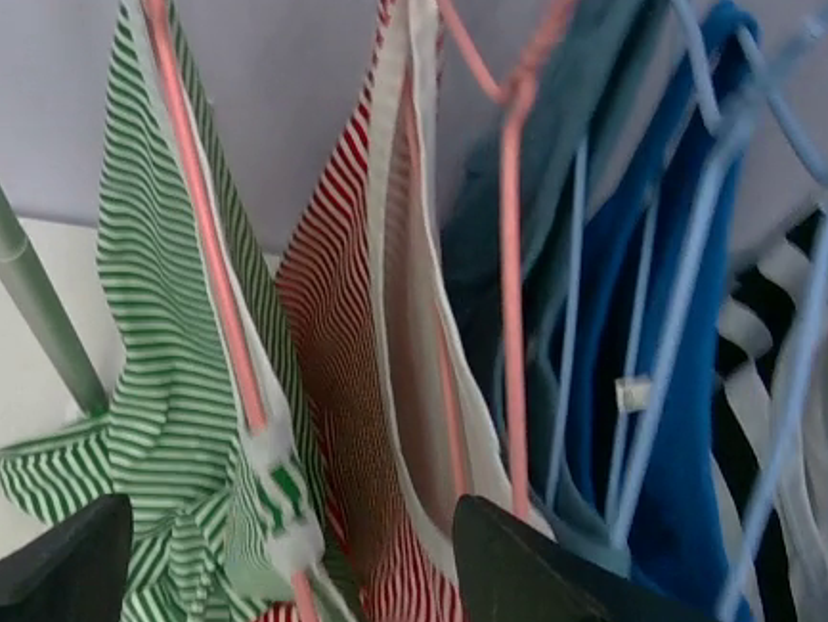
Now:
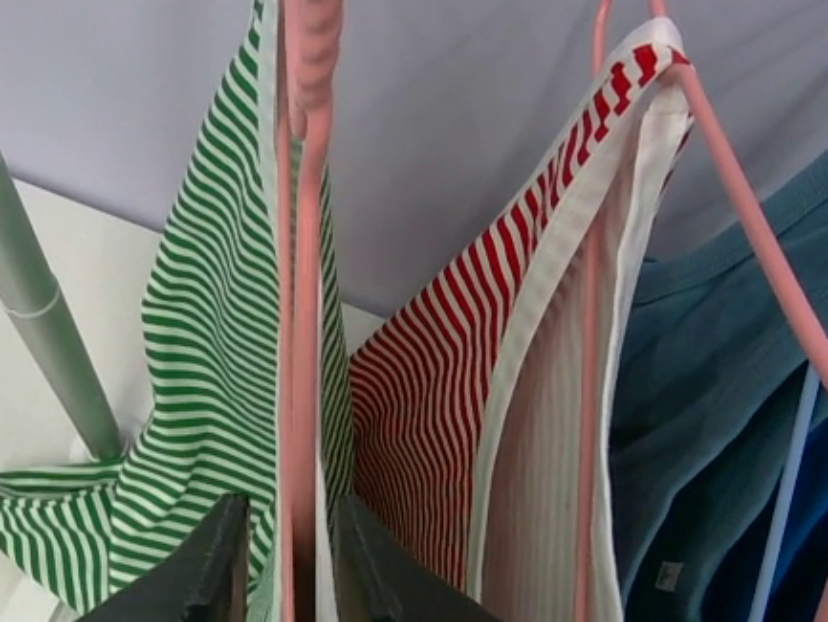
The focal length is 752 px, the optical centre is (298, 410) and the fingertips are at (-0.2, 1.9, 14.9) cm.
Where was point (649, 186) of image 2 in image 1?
[425, 48]
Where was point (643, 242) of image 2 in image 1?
[431, 88]
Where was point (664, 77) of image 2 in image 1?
out of view
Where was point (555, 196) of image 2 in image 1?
[372, 76]
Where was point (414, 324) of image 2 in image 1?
[313, 223]
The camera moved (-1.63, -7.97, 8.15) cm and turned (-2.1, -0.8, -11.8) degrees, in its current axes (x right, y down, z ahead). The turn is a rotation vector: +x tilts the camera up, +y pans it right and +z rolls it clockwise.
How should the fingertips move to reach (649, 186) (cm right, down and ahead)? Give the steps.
In image 1: (425, 48)
Lens distortion: small
With the camera's turn undone = (425, 48) rotated by (2.1, 0.8, 11.8) degrees = (514, 48)
Disparity in y = 48 − 186 = -138 px
Pixels from centre = 48 − 410 = -362 px
Depth = (focal length × move down − pixels from centre × move ahead) ÷ disparity = (752 × (-7.97) − (-362) × 8.15) ÷ (-138) = (-5993.44 − (-2950.3)) ÷ (-138) = -3043.14 ÷ (-138) = 22.1 cm
Right of the camera = (x − centre x) × depth ÷ focal length = (649 − 298) × 22.1 ÷ 752 = 10.3 cm
Down from the camera = (y − centre y) × depth ÷ focal length = (186 − 410) × 22.1 ÷ 752 = -6.6 cm
Offset = (right, down, depth) − fingertips = (10.3, -6.6, 22.1) − (-0.2, 1.9, 14.9) = (10.5, -8.5, 7.2) cm
Is that point where the fingertips would close? no
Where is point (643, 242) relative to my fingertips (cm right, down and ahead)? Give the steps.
In image 1: (431, 88)
Lens distortion: small
With the camera's turn undone = (431, 88) rotated by (2.1, 0.8, 11.8) degrees = (511, 90)
Disparity in y = 90 − 242 = -152 px
Pixels from centre = 90 − 410 = -320 px
Depth = (focal length × move down − pixels from centre × move ahead) ÷ disparity = (752 × (-7.97) − (-320) × 8.15) ÷ (-152) = (-5993.44 − (-2608)) ÷ (-152) = -3385.44 ÷ (-152) = 22.3 cm
Right of the camera = (x − centre x) × depth ÷ focal length = (643 − 298) × 22.3 ÷ 752 = 10.2 cm
Down from the camera = (y − centre y) × depth ÷ focal length = (242 − 410) × 22.3 ÷ 752 = -5.0 cm
Offset = (right, down, depth) − fingertips = (10.2, -5.0, 22.3) − (-0.2, 1.9, 14.9) = (10.4, -6.9, 7.4) cm
Is that point where the fingertips would close? no
